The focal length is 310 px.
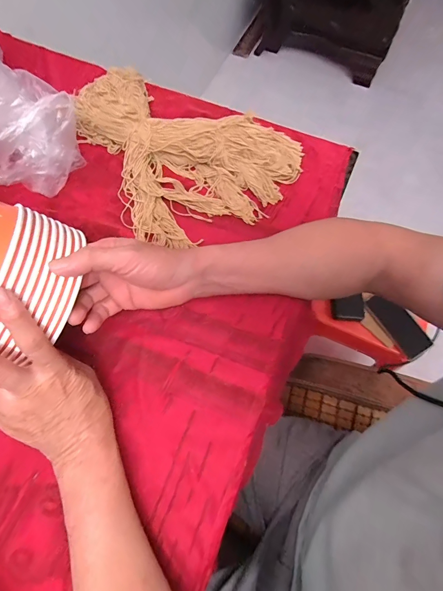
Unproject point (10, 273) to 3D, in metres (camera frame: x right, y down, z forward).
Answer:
(-0.186, -0.020, 0.272)

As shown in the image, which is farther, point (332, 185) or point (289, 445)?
point (289, 445)

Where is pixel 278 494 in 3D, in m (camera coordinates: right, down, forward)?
(0.092, 0.323, 0.530)

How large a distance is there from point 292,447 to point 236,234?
1.247ft

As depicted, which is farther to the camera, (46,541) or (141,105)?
(141,105)

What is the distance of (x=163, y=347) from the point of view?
0.402 metres

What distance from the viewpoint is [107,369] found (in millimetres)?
391

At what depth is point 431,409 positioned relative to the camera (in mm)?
334

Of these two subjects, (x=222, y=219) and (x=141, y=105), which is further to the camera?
(x=141, y=105)

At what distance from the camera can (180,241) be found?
0.452 m

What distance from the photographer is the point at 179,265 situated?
330 millimetres

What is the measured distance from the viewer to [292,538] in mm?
489

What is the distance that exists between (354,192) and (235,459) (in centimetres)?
152.1

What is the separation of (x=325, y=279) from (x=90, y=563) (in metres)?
0.366

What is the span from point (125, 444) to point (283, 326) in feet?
0.777

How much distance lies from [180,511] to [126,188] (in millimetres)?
438

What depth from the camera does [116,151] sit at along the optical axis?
51.1 centimetres

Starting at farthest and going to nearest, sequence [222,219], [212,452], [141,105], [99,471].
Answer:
[141,105] > [222,219] > [212,452] > [99,471]

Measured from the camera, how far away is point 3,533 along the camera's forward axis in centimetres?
33.3

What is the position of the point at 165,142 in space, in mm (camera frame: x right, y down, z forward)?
(-88, -239, 477)

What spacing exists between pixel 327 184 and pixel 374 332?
424 mm

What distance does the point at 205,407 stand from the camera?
38.1 cm

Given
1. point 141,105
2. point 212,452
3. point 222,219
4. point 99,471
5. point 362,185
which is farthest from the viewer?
point 362,185
